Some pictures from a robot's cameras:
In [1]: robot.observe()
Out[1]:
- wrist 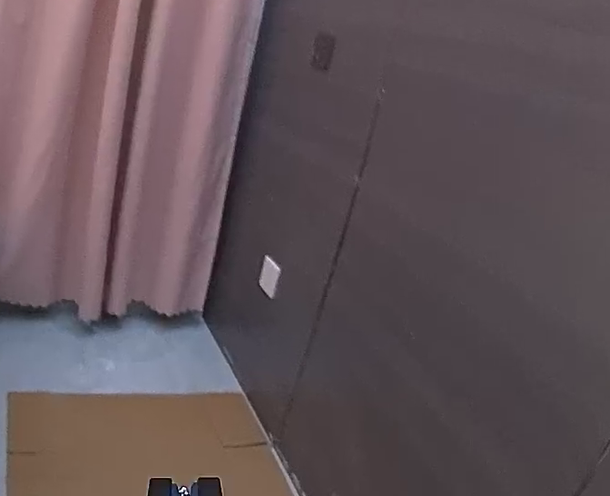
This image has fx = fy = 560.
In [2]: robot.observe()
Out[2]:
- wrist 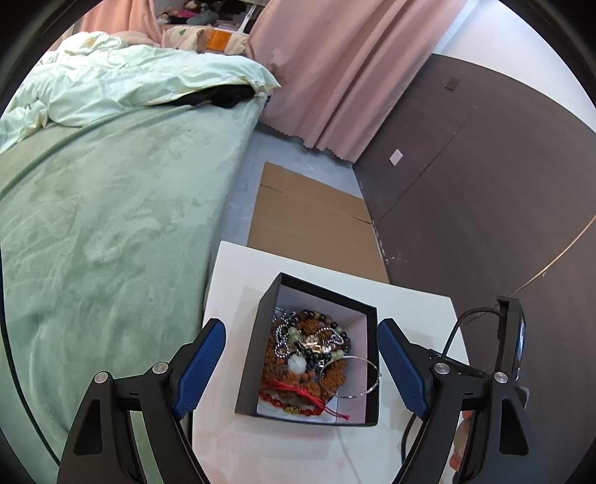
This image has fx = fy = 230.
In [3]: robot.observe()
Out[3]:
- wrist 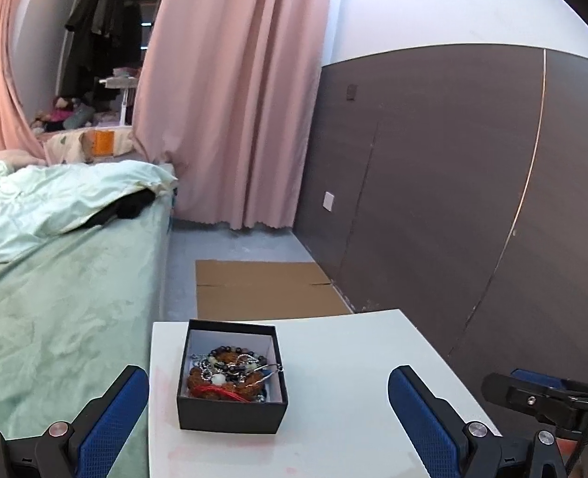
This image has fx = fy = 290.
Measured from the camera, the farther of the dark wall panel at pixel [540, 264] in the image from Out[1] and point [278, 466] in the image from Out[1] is point [278, 466] in the image from Out[1].
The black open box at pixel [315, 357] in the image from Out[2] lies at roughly 179 mm from the camera.
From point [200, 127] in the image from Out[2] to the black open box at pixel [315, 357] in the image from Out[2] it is 445 mm.
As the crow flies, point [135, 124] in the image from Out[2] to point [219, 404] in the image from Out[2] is 464 mm.
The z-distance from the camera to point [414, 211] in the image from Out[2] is 966 mm.
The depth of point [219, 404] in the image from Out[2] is 149 mm.
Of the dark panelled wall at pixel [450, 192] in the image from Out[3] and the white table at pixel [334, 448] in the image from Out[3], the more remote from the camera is the dark panelled wall.
